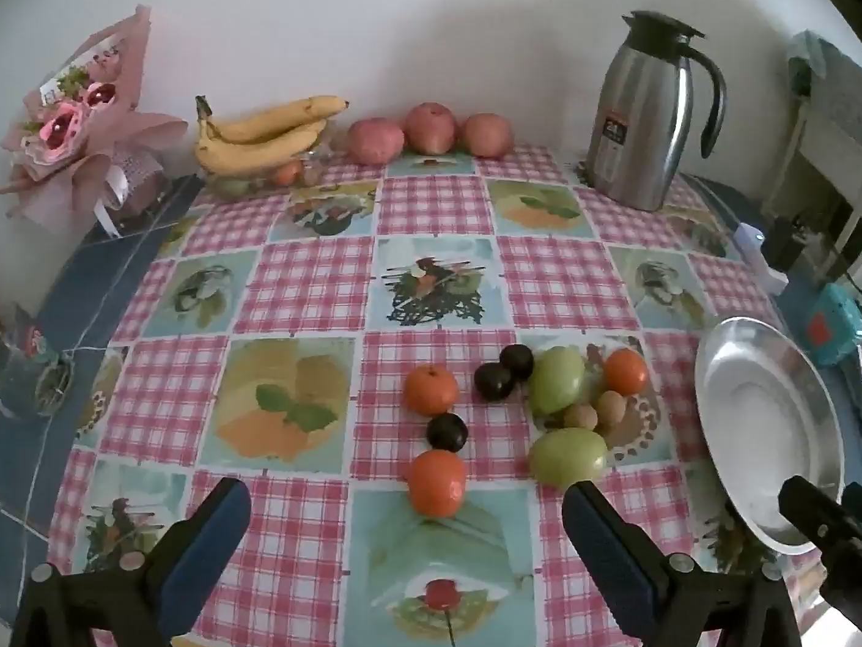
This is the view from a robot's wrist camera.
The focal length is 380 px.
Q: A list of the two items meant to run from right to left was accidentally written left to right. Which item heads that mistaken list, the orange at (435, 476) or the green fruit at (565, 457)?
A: The orange
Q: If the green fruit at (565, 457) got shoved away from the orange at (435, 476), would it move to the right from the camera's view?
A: Yes
